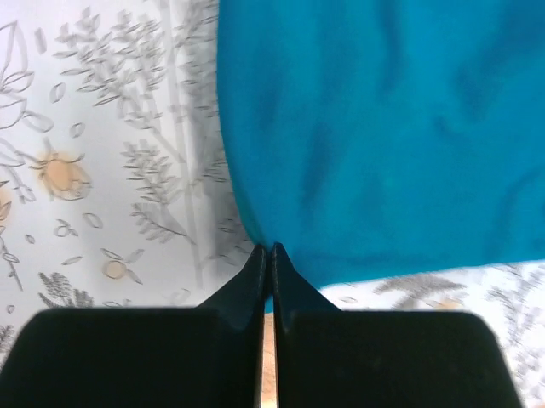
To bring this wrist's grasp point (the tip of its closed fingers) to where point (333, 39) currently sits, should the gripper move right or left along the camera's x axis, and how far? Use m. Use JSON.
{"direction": "right", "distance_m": 0.028}

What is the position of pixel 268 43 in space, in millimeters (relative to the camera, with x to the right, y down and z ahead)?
(-2, -69, 139)

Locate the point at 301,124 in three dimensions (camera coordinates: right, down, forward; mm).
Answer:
(13, -38, 153)

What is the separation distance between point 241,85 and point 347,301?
130 millimetres

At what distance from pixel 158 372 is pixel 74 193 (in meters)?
0.138

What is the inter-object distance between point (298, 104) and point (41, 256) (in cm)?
13.4

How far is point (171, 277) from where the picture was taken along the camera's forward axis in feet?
0.538

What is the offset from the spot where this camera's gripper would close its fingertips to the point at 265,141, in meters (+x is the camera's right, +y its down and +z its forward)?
(-0.002, -0.049, 0.002)

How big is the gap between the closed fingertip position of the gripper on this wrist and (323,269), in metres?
0.041

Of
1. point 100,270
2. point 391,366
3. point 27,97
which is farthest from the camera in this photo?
point 100,270

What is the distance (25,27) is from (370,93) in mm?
142

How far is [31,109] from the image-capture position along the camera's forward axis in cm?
13.2

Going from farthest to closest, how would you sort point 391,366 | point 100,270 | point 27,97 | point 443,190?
point 443,190, point 100,270, point 27,97, point 391,366

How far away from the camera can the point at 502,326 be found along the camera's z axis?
0.741ft

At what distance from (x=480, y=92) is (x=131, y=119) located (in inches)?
6.61

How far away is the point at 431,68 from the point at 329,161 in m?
0.066

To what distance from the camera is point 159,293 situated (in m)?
0.165

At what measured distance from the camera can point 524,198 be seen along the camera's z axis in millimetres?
187

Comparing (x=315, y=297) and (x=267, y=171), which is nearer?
(x=315, y=297)

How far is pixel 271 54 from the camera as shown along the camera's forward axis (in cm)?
14.0

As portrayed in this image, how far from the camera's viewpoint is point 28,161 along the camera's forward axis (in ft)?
0.447

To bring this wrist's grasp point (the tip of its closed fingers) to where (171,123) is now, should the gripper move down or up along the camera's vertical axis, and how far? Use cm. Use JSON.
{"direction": "up", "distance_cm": 5.6}

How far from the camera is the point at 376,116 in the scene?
0.522 feet

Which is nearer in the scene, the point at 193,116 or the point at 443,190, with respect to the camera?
the point at 193,116

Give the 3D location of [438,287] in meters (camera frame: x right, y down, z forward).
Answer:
(0.101, 0.049, 0.204)

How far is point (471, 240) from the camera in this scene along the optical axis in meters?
0.191

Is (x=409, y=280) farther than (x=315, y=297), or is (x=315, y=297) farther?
(x=409, y=280)
